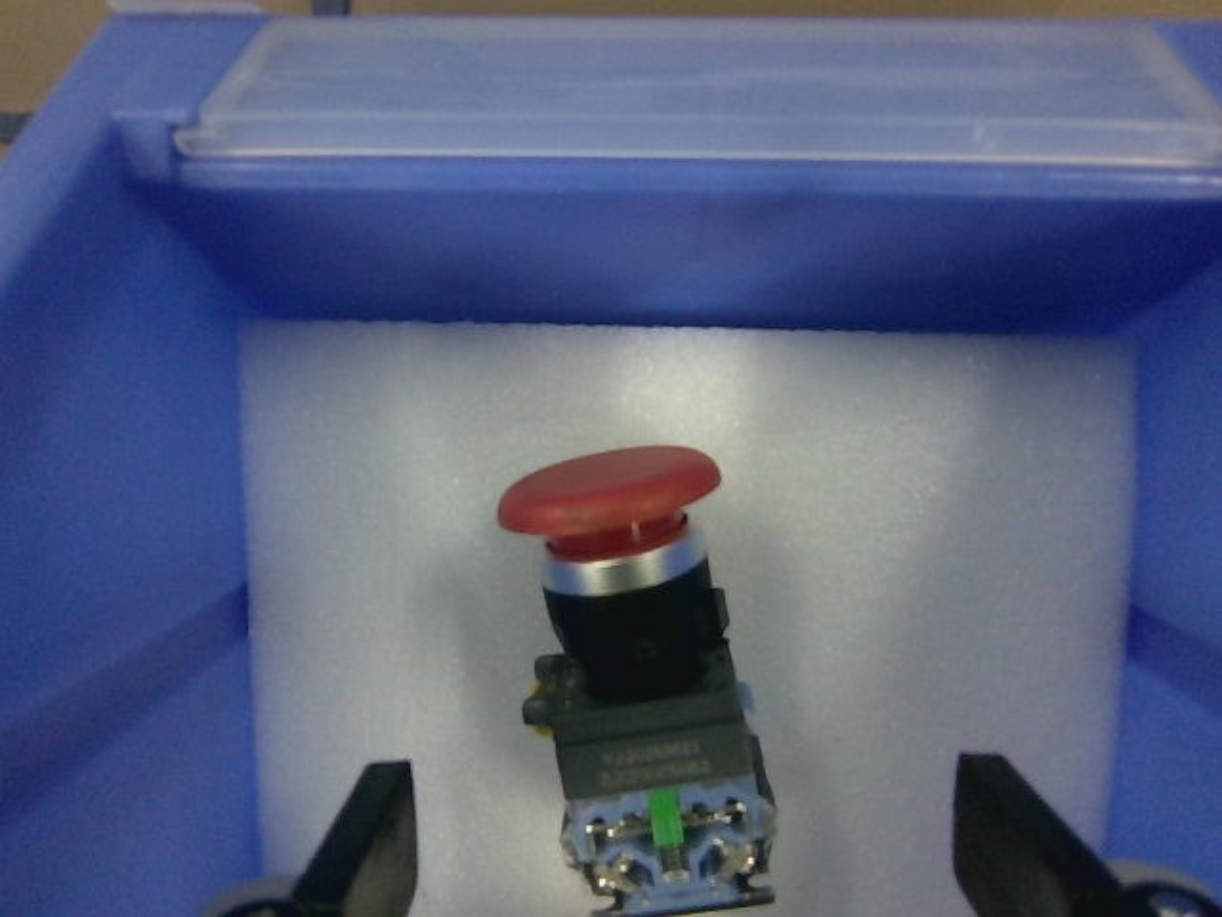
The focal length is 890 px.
Q: Actual length of the red-capped button at pixel <604, 505>, please. In m, please. Answer in JSON.
A: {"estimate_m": 0.037}
